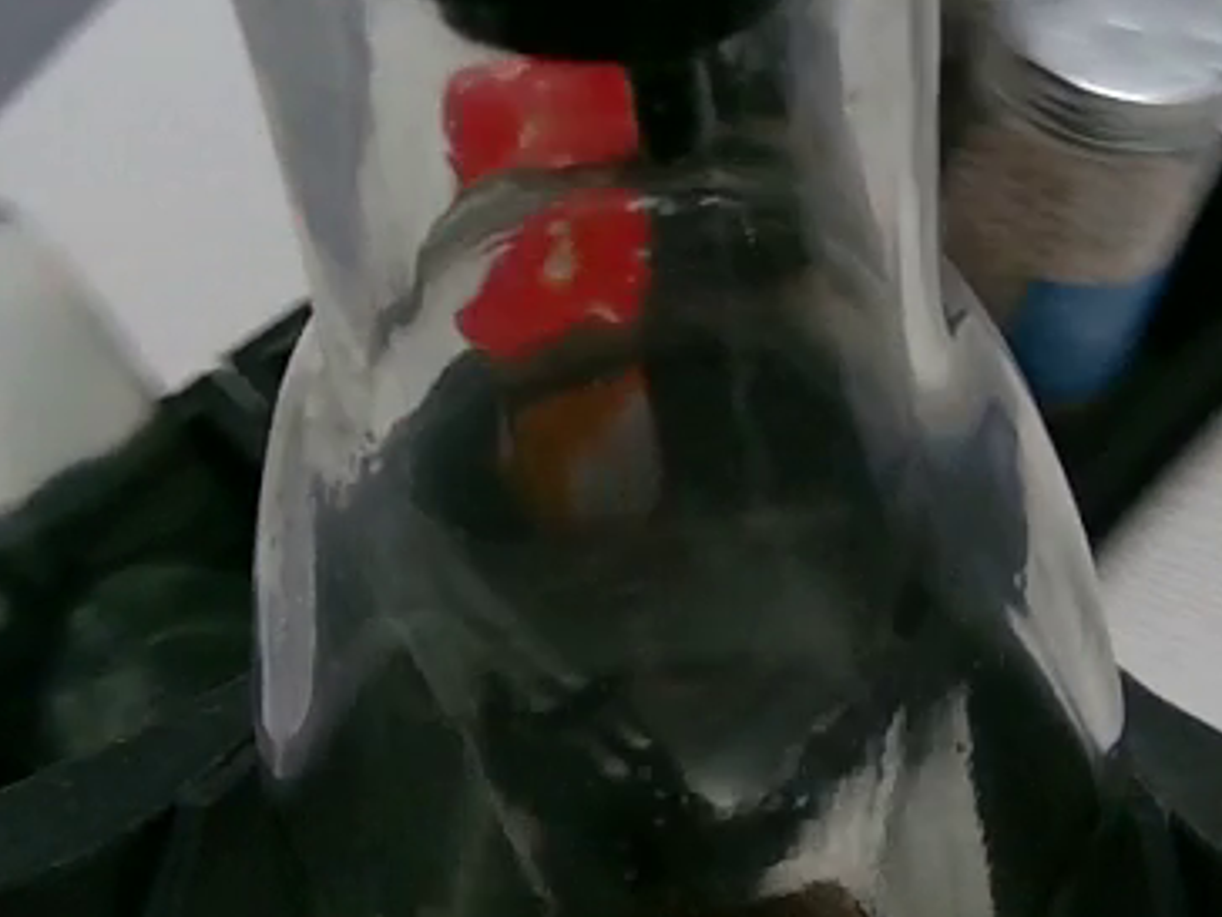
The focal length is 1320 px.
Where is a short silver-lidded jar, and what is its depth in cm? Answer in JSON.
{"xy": [1126, 38], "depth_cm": 27.8}
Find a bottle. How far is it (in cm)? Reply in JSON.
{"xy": [693, 710], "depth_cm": 8.5}
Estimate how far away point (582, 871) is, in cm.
8.6
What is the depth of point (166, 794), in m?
0.086
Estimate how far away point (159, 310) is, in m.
0.422
